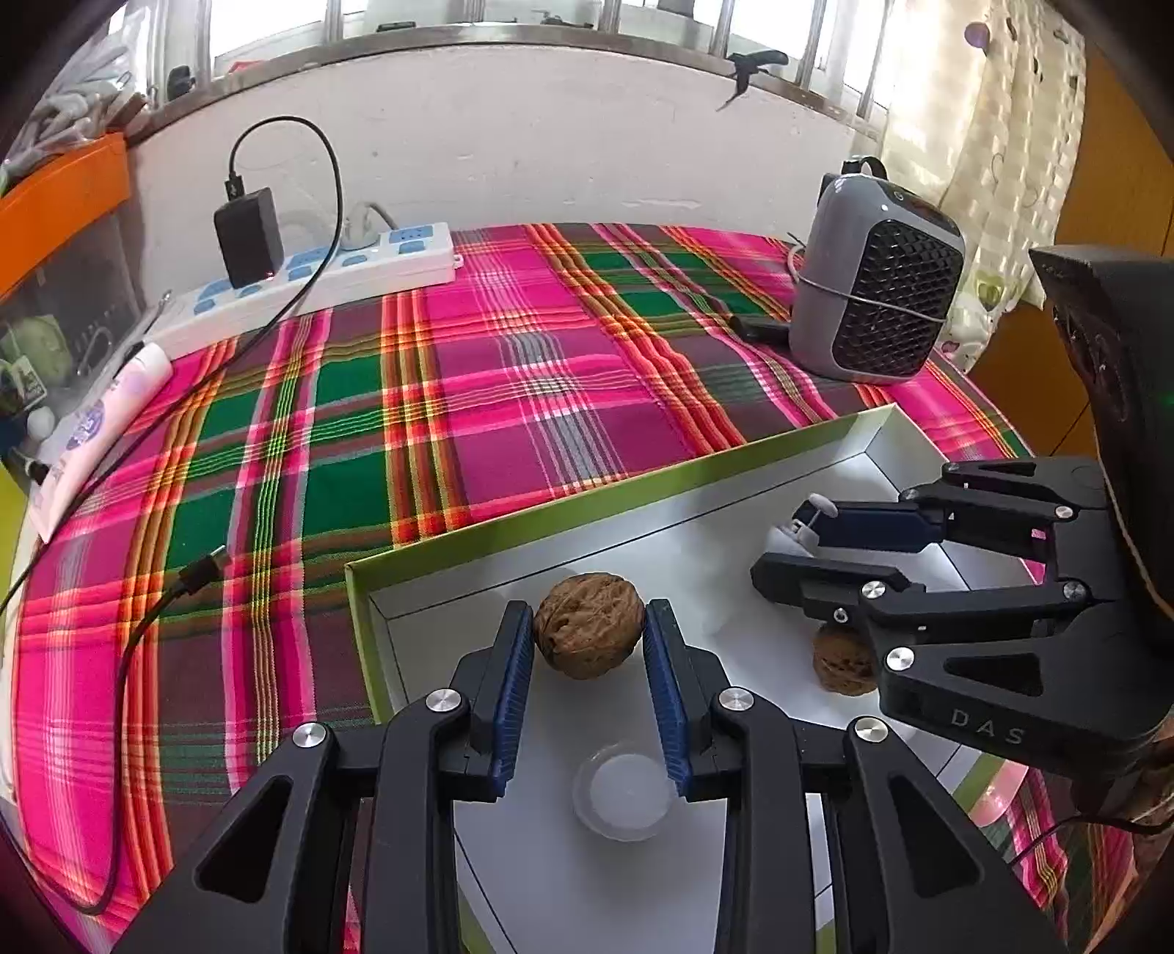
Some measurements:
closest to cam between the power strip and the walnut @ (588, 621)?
The walnut

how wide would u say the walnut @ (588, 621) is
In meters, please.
0.028 m

